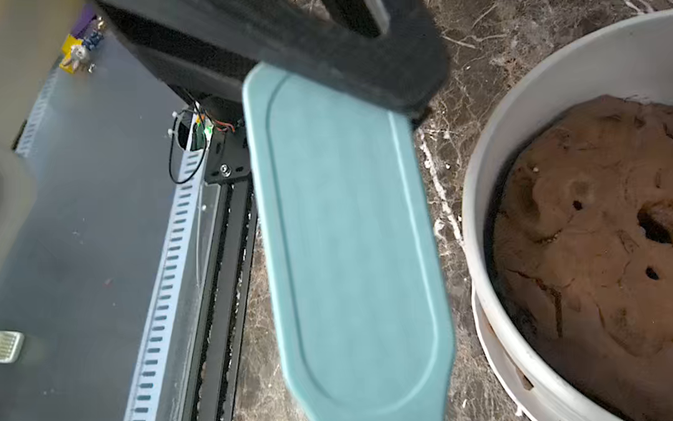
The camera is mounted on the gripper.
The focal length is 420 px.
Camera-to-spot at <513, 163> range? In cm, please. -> 25.8
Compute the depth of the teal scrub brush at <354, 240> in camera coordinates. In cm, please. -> 8.1
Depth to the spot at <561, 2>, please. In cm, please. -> 44.2
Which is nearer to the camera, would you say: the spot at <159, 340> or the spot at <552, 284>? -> spot at <552, 284>
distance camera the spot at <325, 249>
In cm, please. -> 8.0
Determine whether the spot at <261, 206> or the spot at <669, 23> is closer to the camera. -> spot at <261, 206>
